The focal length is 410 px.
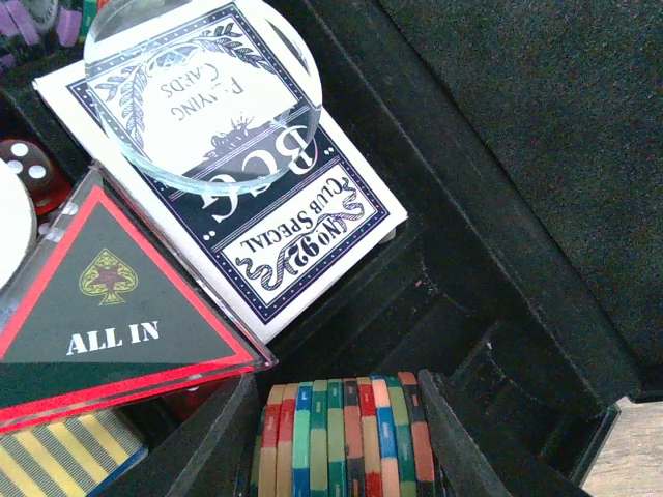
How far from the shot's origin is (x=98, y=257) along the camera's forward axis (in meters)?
0.10

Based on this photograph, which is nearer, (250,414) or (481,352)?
(250,414)

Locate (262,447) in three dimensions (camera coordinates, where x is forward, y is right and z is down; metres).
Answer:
(0.062, -0.011, 0.030)

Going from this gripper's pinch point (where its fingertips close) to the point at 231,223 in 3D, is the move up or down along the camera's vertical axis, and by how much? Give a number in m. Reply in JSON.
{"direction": "up", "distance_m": 0.043}

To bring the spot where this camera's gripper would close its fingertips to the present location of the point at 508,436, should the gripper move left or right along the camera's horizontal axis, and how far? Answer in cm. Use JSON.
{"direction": "right", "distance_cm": 2.7}

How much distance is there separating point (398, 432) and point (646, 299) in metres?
0.12

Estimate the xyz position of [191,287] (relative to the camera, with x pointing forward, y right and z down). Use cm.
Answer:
(10.4, -3.7, 0.9)

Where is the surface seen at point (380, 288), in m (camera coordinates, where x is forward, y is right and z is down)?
(0.146, 0.016, 0.013)

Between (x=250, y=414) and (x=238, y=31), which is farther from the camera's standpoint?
(x=238, y=31)

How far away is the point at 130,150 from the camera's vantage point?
100 millimetres

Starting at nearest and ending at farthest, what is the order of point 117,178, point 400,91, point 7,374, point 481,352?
point 7,374 < point 117,178 < point 400,91 < point 481,352

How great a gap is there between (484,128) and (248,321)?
99mm

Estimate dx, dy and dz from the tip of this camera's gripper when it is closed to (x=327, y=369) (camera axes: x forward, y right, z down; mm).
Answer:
(40, -3, 4)

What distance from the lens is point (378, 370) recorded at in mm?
141

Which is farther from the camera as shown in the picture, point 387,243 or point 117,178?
point 387,243

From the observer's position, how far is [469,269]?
139mm

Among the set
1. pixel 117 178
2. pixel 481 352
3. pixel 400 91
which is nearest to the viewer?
pixel 117 178

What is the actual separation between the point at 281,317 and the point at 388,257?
0.137ft

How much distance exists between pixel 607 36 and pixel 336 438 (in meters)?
0.12

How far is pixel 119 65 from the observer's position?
104 mm

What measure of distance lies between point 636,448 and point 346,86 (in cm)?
20.8

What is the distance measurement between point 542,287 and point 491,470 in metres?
0.10

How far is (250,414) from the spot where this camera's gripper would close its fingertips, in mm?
21

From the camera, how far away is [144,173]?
0.343 feet

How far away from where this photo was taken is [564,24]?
113mm

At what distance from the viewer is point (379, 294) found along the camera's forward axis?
0.15m

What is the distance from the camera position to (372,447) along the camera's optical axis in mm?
77
